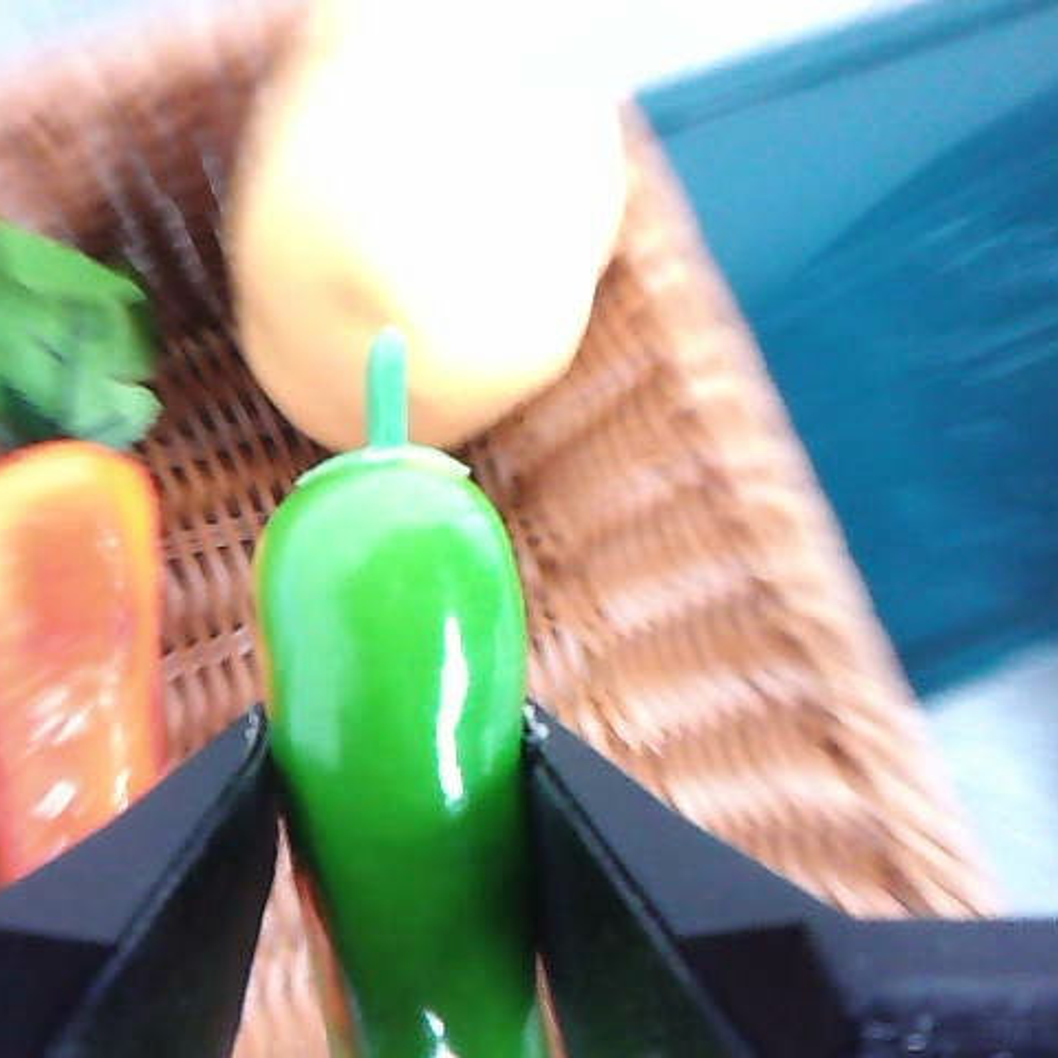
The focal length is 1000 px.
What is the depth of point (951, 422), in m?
0.245
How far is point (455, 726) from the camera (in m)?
0.099
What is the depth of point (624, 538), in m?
0.202
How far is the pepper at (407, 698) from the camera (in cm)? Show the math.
Real size ~ 2.7 cm
Edge pixels: (270, 705), (525, 693)
Size in the image = sqrt((525 - 270)**2 + (705 - 693)**2) = 255 px
Depth = focal length * real size / size in the image = 1000 * 2.7 / 255 = 10.6 cm
